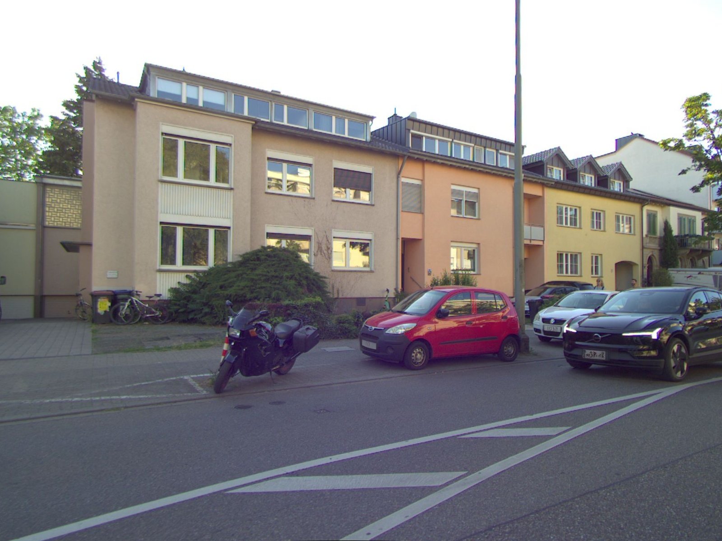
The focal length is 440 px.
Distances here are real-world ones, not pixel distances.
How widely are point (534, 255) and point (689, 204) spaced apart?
61.1 ft

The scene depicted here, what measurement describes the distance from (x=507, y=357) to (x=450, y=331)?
5.49 ft

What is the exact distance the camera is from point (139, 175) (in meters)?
15.3

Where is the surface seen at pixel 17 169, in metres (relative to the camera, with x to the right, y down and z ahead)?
(-33.89, -9.60, 43.11)

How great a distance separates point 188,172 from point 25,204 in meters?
11.8

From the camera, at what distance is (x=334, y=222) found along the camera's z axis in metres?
20.5

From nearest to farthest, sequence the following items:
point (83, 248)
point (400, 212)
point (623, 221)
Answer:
point (83, 248), point (400, 212), point (623, 221)

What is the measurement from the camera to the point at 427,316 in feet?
28.0

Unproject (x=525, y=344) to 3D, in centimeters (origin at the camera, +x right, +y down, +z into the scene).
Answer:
(398, 172, 1082)

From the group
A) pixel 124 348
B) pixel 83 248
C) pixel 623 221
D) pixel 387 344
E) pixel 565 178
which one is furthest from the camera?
pixel 623 221

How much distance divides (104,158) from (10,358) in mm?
9775

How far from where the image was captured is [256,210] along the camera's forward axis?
731 inches

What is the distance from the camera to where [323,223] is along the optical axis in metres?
20.2

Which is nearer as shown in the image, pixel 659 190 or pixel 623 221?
pixel 623 221

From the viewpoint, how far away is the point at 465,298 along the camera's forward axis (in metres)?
9.28

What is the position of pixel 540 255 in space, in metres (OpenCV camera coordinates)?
(11.25, -0.89, 28.19)

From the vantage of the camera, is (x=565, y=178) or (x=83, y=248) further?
(x=565, y=178)

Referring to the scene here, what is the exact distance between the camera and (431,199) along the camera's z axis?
925 inches

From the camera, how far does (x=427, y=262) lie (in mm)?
23281

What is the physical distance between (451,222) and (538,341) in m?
12.6

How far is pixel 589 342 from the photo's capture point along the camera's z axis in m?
8.38

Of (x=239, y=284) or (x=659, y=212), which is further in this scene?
(x=659, y=212)

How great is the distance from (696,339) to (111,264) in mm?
16802
